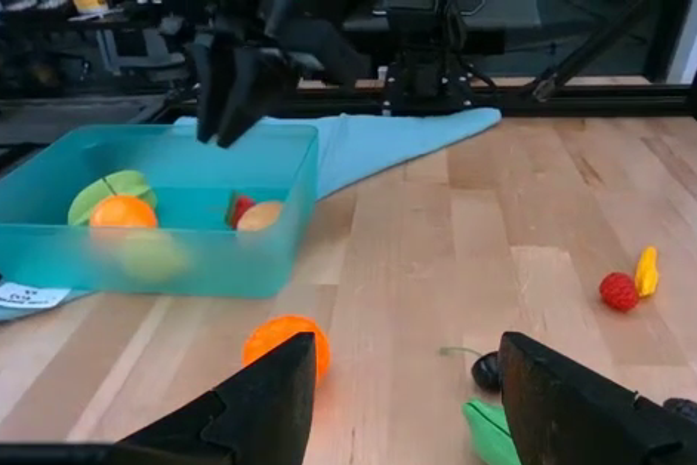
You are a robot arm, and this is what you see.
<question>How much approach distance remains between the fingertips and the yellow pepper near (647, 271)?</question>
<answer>23.6 cm.</answer>
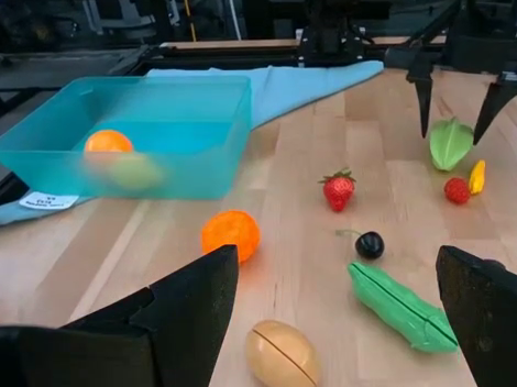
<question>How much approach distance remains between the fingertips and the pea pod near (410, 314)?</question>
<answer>11.1 cm.</answer>
